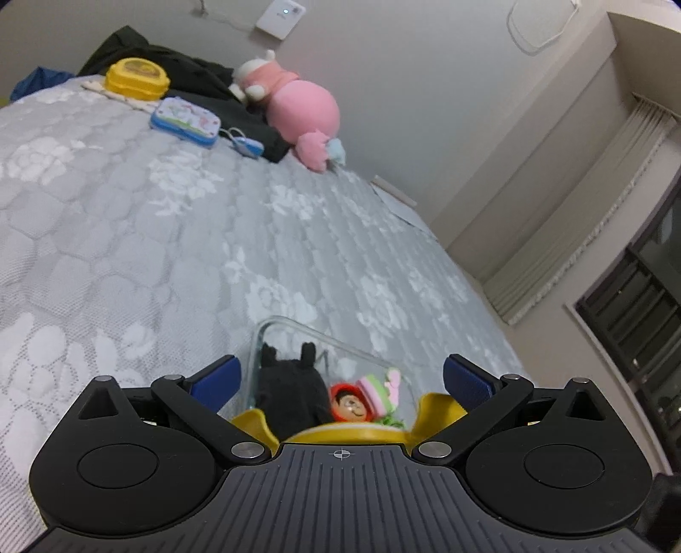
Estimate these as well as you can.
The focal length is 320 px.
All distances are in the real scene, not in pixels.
Euclidean distance the spot at (124, 397) to the spot at (262, 187) = 0.598 m
range delta the spot at (262, 187) minus the spot at (441, 380) = 0.114 m
sensor-to-spot at (97, 412) distance = 0.067 m
the spot at (503, 434) depth from viewpoint = 0.061 m
depth of the spot at (124, 397) = 0.071 m
true distance the spot at (402, 147) to the spot at (441, 380) = 1.154 m
depth at the spot at (263, 168) = 0.694 m
